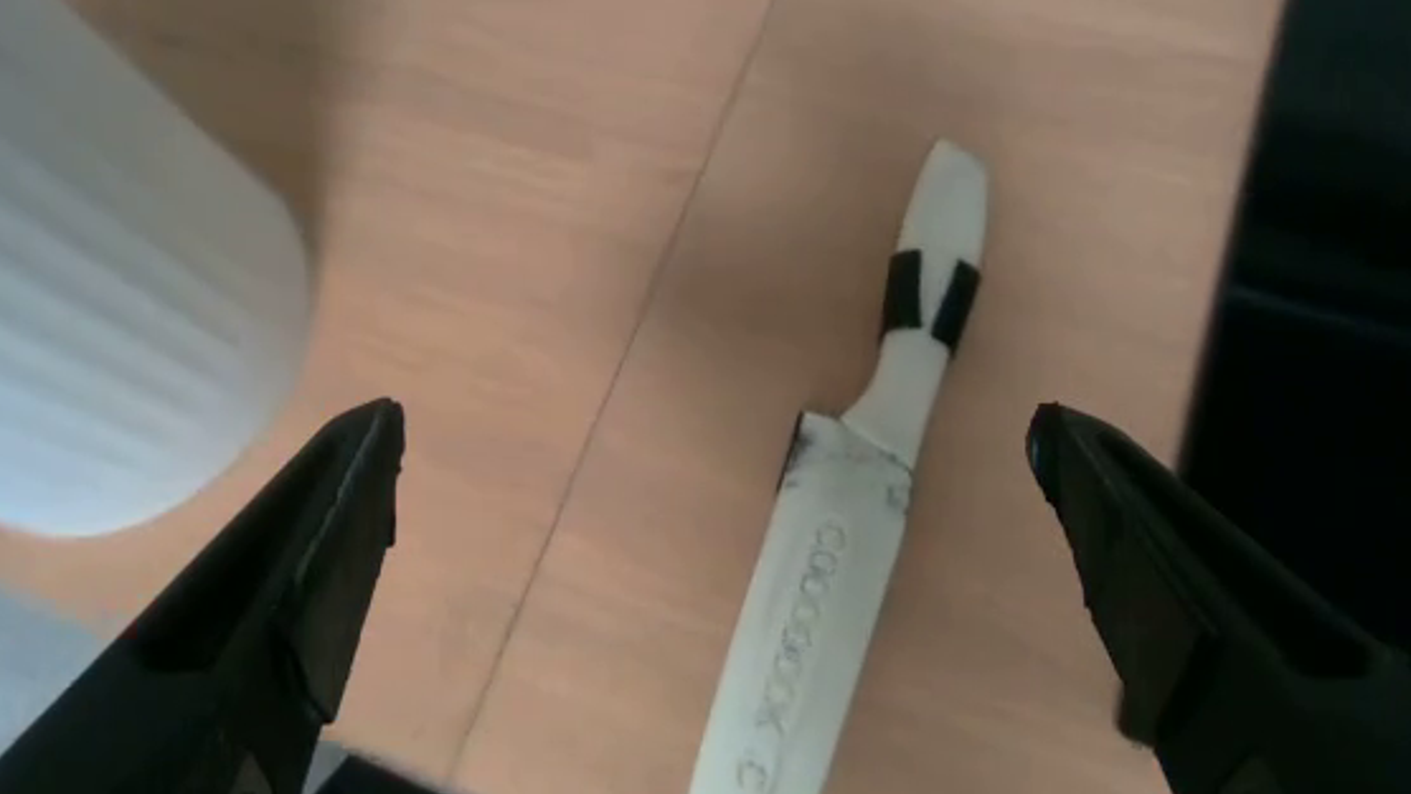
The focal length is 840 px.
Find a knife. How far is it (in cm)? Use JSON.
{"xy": [813, 645], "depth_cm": 25.3}
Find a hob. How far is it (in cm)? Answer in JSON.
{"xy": [1364, 219], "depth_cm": 28.1}
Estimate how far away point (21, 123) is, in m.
0.197
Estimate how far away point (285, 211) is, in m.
0.326
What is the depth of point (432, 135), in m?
0.333
